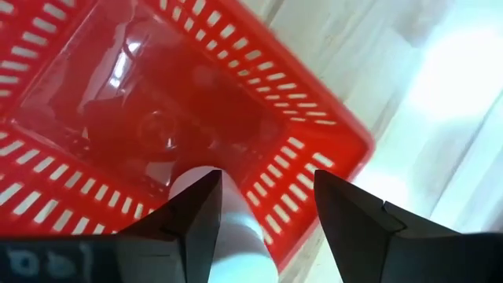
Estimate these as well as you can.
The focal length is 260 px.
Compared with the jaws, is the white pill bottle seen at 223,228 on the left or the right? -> Left, judging by the image.
